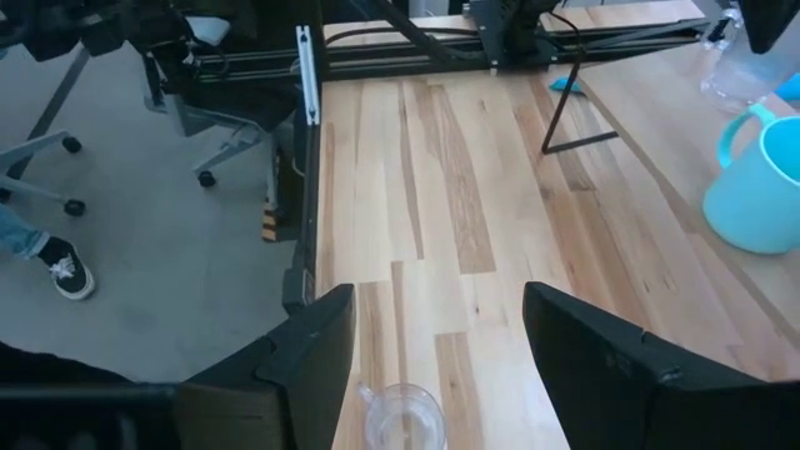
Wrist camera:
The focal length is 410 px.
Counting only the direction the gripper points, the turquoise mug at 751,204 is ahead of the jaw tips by 0.213 meters.
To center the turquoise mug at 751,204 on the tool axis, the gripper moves 0.270 meters right and 0.041 meters down.
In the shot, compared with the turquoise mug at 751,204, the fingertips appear lower.
